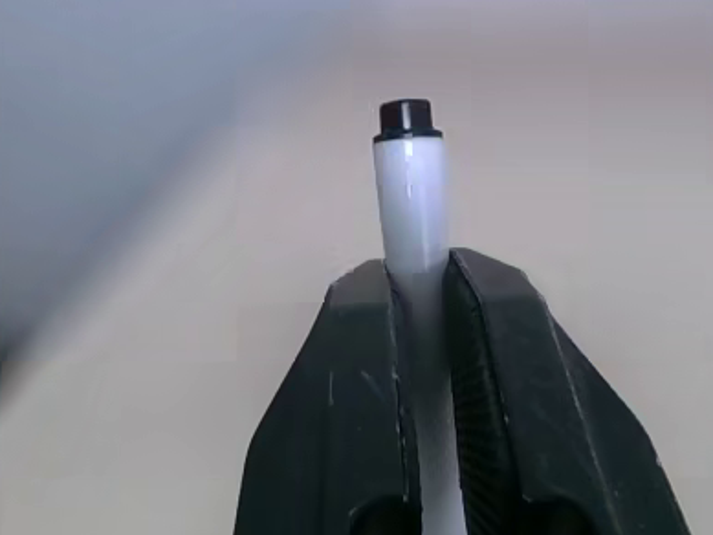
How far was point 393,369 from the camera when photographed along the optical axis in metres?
0.070

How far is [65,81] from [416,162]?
0.790 meters

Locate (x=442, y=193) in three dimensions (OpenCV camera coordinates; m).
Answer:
(0.011, -0.010, 0.096)

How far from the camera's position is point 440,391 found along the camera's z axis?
94 millimetres

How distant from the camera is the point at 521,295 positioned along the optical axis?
79mm

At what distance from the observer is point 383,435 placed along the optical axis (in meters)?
0.064

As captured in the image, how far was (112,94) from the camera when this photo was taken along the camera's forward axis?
2.567 feet

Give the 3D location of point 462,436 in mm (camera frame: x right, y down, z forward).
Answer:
(11, 18, 79)

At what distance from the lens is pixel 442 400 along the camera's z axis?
0.094 metres

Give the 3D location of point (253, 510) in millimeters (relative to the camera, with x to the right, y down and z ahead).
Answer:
(-9, 21, 63)

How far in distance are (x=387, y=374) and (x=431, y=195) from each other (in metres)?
0.032

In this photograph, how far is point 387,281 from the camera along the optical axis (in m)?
0.089

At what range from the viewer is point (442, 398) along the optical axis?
0.309ft

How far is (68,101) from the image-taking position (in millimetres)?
798
